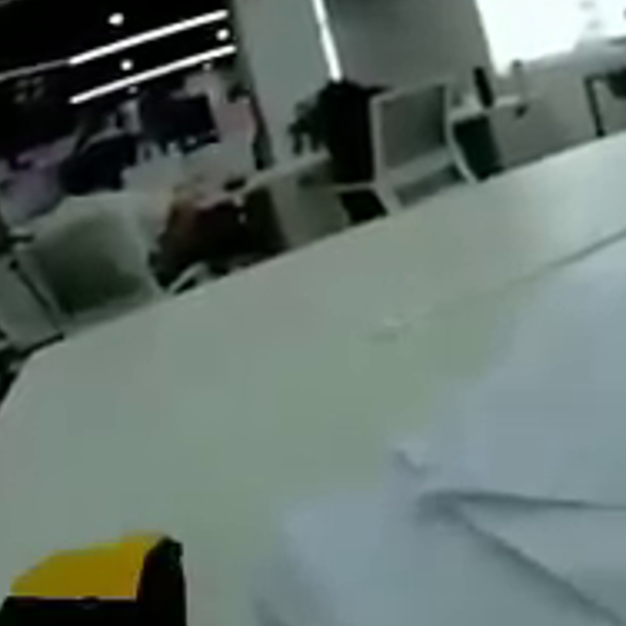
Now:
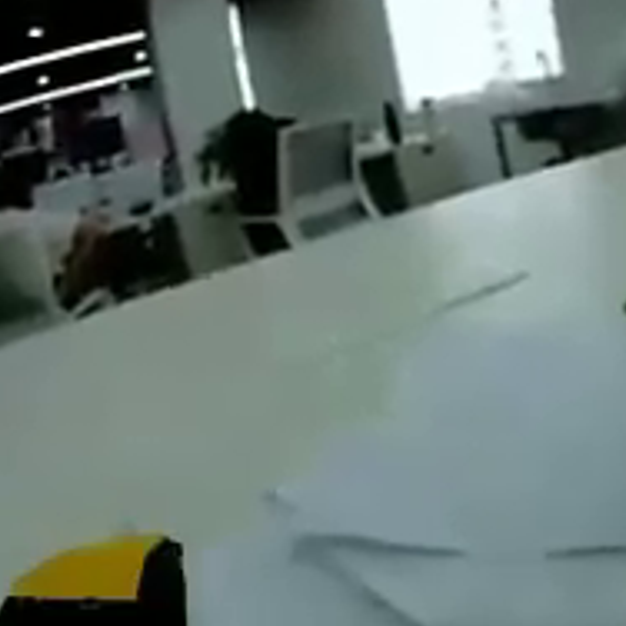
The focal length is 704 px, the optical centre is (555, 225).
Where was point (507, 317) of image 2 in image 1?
[621, 271]
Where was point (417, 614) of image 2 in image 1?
[552, 566]
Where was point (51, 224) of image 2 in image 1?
[144, 204]
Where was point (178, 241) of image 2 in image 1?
[272, 214]
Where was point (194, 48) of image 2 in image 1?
[278, 23]
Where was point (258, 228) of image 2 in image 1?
[354, 195]
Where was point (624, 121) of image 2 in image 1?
out of view
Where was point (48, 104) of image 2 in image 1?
[134, 88]
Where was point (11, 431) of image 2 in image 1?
[118, 405]
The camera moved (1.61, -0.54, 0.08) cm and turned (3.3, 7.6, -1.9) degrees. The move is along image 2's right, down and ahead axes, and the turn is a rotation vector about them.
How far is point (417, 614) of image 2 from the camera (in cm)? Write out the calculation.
In image 1: (552, 566)
Lens distortion: too large to triangulate
Depth by eye: about 25.4 cm
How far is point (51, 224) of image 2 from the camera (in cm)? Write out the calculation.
In image 1: (144, 204)
Lens distortion: too large to triangulate
Depth by eye: about 198.7 cm
